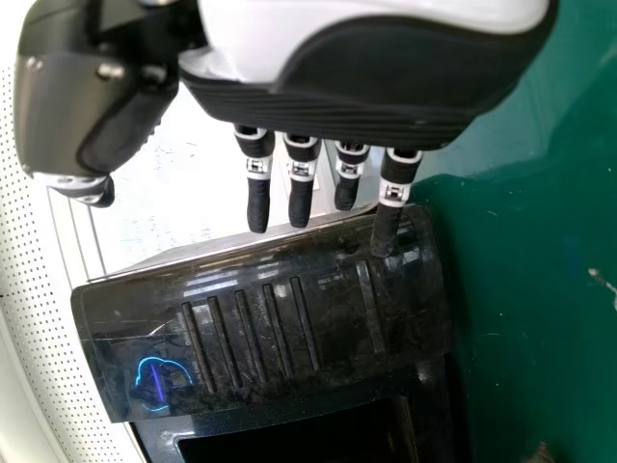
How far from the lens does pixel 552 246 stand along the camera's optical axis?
13.3cm

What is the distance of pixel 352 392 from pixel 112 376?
166 mm

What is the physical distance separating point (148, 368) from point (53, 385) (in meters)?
0.532

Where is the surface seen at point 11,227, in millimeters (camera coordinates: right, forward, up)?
(-565, 474, -2)

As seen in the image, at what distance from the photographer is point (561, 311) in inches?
5.29

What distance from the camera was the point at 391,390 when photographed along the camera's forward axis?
0.820ft

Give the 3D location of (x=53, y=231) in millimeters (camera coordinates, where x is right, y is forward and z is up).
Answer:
(-482, 507, -8)

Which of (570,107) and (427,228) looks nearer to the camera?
(570,107)

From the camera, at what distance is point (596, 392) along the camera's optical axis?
115mm

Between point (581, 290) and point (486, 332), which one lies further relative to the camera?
point (486, 332)

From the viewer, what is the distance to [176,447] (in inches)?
8.97

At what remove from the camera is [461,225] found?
0.213m

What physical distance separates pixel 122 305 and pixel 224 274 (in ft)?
0.229

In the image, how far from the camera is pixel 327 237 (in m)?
0.220

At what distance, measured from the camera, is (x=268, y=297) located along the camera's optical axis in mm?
212

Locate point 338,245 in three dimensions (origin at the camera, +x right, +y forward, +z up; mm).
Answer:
(2, 219, -12)

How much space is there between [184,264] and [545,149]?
0.200m

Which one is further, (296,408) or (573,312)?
(296,408)

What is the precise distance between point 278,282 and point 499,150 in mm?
143

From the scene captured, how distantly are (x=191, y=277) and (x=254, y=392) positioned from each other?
0.271 ft

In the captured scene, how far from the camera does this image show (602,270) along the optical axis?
0.353 ft
